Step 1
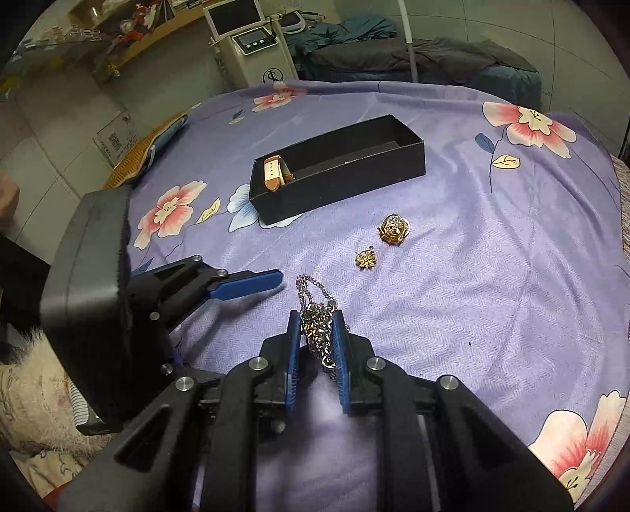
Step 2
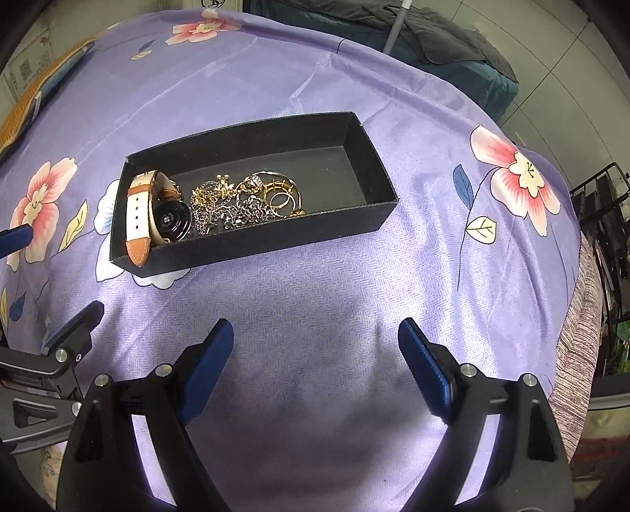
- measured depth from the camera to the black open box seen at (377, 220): 7 inches.
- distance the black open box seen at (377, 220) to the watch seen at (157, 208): 7 inches.
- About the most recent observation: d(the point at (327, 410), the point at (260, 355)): 2 inches.
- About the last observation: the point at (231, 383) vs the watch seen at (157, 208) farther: The watch seen at (157, 208).
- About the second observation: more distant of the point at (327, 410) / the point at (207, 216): The point at (207, 216).
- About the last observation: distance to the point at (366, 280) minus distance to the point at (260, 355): 1 inch.
